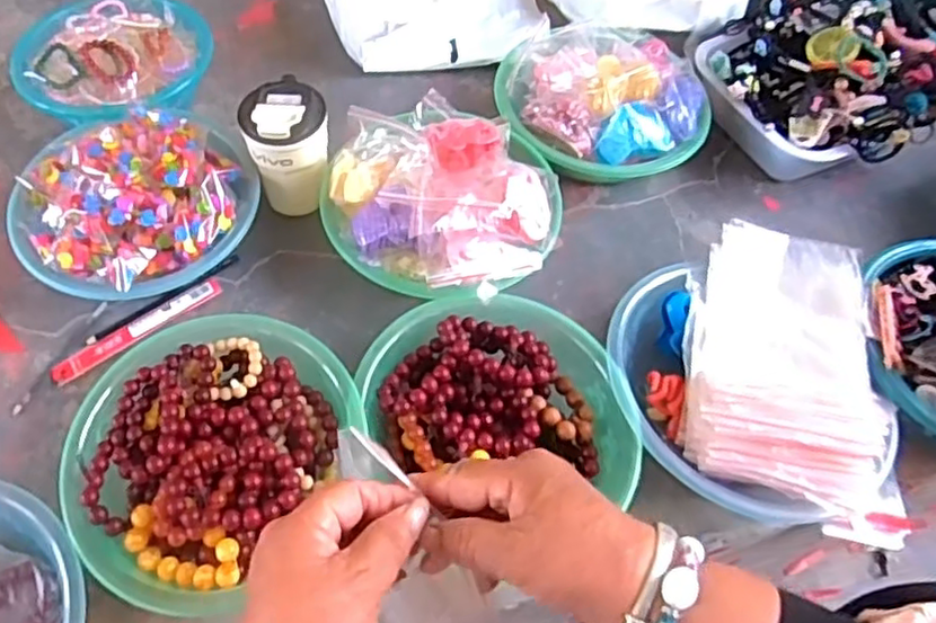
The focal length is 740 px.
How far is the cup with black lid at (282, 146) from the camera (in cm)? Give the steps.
Edges: (266, 82), (315, 212)
Actual size ~ 14.8 cm
Size in pixels = sqrt((315 - 266)**2 + (212 - 82)**2) = 139 px
Distance from the camera = focal length * actual size / size in pixels = 740 * 14.8 / 139 = 78.8 cm
